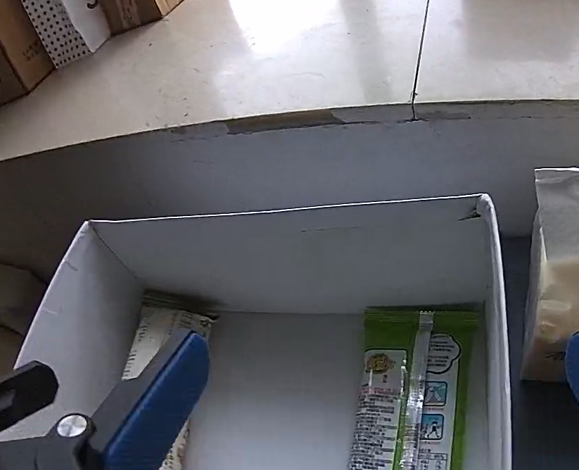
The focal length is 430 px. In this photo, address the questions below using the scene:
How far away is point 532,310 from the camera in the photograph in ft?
0.690

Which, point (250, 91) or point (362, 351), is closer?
point (362, 351)

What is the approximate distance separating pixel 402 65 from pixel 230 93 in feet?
0.468

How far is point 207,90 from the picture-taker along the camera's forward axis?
14.33 inches

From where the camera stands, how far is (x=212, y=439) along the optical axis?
0.967 feet

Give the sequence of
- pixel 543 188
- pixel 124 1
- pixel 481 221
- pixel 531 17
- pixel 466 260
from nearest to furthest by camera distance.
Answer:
pixel 543 188
pixel 481 221
pixel 466 260
pixel 531 17
pixel 124 1

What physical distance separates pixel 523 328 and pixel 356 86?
20.8 centimetres

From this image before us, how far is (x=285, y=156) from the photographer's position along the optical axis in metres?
0.324

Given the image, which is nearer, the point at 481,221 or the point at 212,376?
the point at 481,221

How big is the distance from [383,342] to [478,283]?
7.6cm

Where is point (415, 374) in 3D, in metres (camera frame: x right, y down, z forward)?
(0.077, 0.090, 0.258)

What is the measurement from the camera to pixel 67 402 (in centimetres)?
27.4

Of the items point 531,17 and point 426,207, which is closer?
point 426,207

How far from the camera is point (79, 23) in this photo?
602mm

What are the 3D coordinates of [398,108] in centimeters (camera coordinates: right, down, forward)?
(6.8, -8.2, 26.3)

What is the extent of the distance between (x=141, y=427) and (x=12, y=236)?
2.419 ft

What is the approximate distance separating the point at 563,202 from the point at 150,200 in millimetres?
370

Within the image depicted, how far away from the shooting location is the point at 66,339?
28.4 centimetres

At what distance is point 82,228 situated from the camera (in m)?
0.309

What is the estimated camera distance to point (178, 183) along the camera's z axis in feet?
1.280

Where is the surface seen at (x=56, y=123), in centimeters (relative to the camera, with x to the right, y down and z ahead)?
(-29.7, -12.9, 47.1)

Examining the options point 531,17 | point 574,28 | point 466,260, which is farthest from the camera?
point 531,17

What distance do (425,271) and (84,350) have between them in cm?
25.6
